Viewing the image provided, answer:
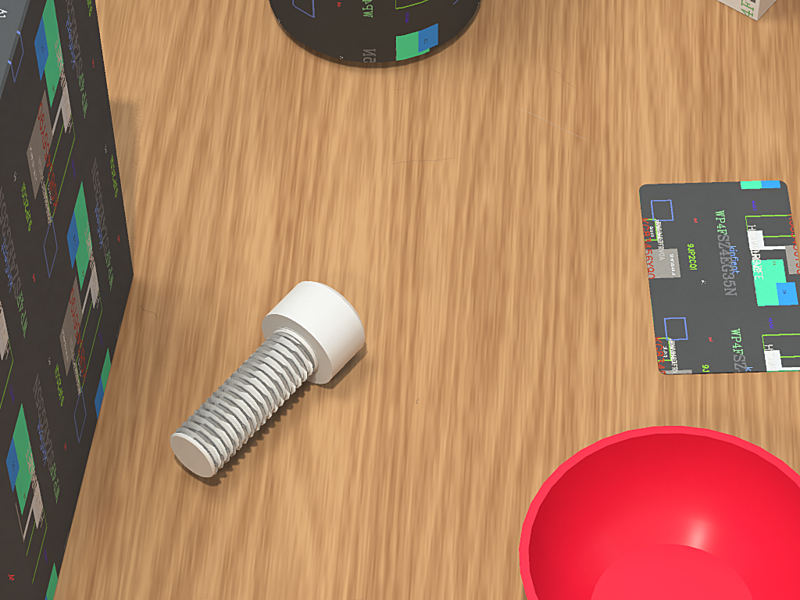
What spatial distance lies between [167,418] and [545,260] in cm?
14.8

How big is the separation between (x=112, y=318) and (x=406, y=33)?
6.48 inches

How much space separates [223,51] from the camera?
3.395ft

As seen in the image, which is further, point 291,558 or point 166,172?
point 166,172

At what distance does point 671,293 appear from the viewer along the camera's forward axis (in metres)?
0.959

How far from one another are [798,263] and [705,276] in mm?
34

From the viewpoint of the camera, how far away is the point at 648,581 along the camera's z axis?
0.882 metres

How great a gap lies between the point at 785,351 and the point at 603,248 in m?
0.077

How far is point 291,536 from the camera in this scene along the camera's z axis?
2.950 ft

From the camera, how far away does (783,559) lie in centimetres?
87.4

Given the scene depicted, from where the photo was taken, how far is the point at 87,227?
880mm

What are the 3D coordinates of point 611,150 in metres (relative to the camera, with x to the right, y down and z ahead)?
(0.078, -0.055, 1.002)

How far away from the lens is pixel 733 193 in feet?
3.240

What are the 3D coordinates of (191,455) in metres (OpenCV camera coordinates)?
(-0.069, 0.051, 0.899)

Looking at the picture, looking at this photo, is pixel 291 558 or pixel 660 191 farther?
pixel 660 191

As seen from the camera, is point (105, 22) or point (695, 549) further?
point (105, 22)

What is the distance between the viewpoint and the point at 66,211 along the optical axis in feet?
2.775
